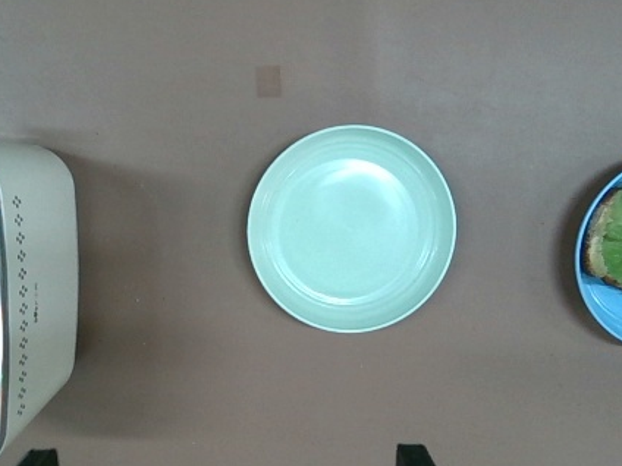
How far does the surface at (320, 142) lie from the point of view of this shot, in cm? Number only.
53.9
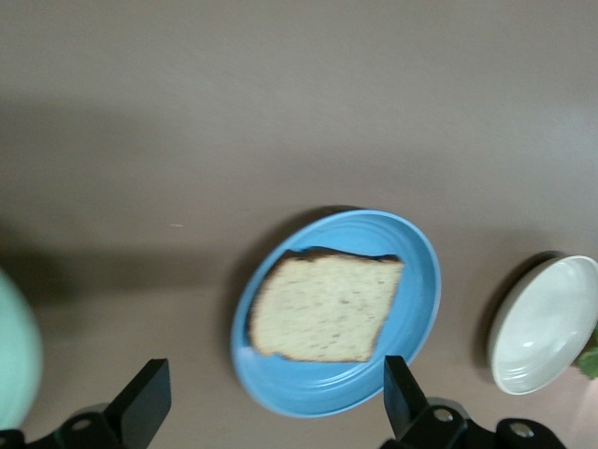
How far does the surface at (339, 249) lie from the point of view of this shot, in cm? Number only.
30.6
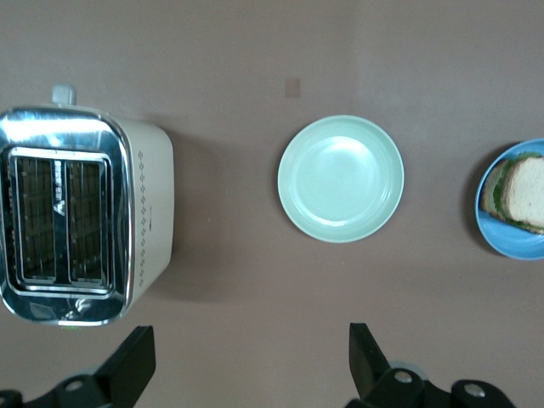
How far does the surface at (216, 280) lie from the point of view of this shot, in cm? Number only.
56.5
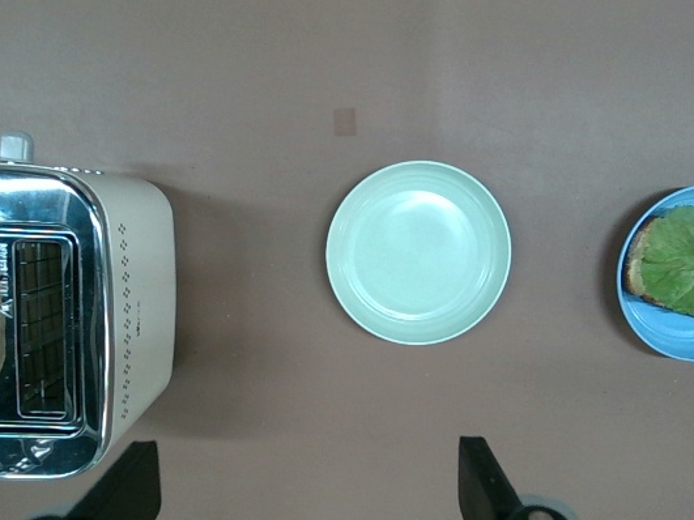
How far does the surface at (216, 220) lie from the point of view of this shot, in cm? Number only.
55.8
